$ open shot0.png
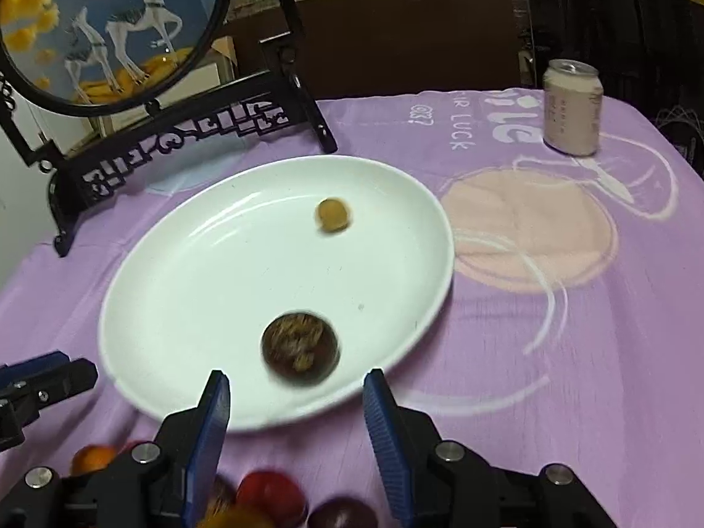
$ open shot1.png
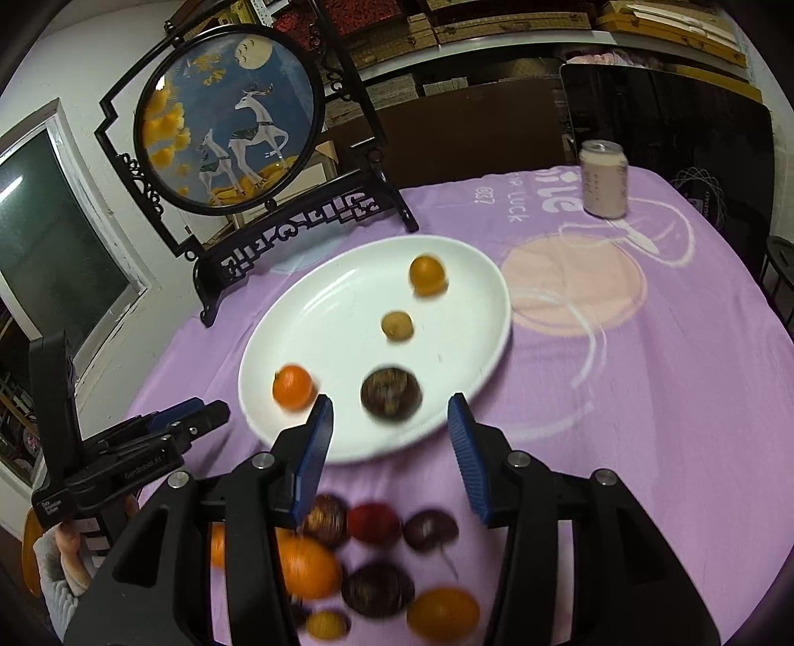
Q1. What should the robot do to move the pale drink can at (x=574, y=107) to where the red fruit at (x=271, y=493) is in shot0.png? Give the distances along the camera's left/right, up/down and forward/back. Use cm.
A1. 27 cm to the left, 26 cm down, 11 cm back

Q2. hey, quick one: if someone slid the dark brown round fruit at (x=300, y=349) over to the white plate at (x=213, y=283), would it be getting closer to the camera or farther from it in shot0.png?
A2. farther

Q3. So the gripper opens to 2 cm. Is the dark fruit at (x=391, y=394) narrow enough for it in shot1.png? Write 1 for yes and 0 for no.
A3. 0

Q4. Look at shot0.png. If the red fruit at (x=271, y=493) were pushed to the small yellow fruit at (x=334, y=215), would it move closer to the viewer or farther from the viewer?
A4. farther

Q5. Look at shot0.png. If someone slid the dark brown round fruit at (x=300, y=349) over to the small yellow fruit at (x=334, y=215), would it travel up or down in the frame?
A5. up

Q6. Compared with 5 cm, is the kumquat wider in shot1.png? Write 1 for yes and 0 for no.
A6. 0

